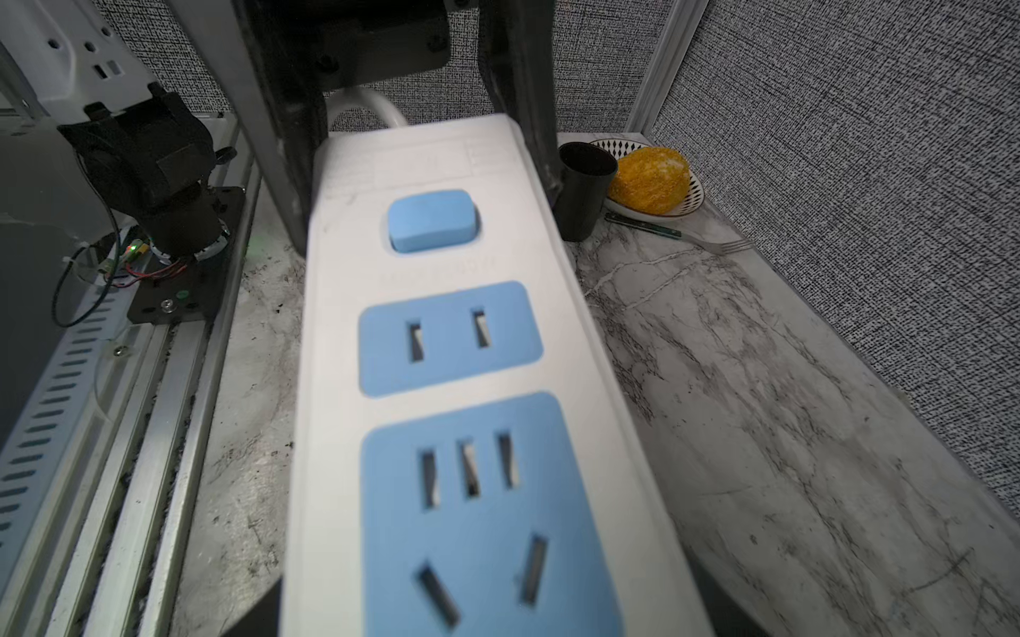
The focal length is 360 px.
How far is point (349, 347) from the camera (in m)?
0.073
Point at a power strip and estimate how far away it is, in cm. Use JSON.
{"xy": [455, 275], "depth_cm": 8.2}
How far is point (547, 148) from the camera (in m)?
0.110
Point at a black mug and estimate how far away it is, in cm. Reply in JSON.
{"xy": [589, 164], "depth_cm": 51.0}
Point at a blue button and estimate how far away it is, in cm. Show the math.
Location: (433, 220)
Opposite edges: (388, 227), (475, 213)
Size in the image = sqrt((475 - 388)^2 + (227 - 213)^2) = 88 px
True size ≈ 2.1 cm
Distance = focal length * true size / size in the image = 360 * 2.1 / 88 = 8.6 cm
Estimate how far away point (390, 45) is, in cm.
13.1
